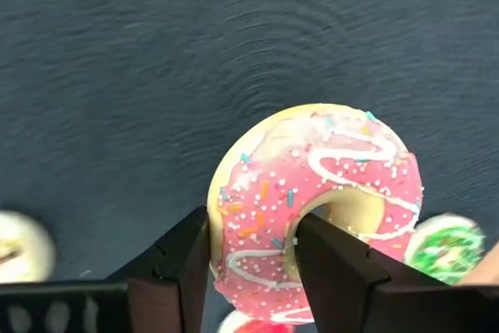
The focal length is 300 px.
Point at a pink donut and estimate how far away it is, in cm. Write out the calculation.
Pixel: (318, 200)
Endpoints: (212, 272), (402, 142)
Span in the image = sqrt((402 - 212)^2 + (272 - 142)^2) = 230 px
Actual span: about 7.5 cm
Distance from the camera = focal length * actual span / span in the image = 300 * 7.5 / 230 = 9.8 cm
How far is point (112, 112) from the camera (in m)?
0.14
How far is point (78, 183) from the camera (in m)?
0.15
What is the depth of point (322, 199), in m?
0.09
